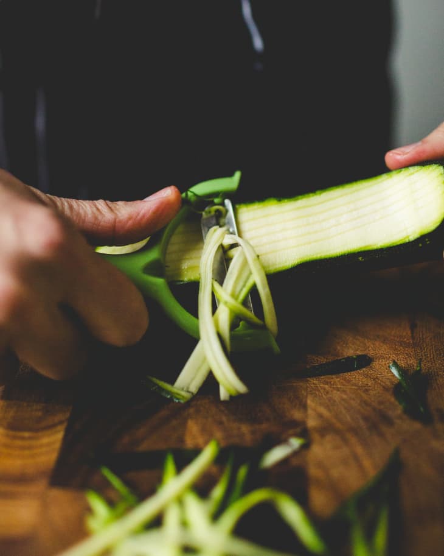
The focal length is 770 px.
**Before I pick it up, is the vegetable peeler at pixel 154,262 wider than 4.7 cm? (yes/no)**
yes

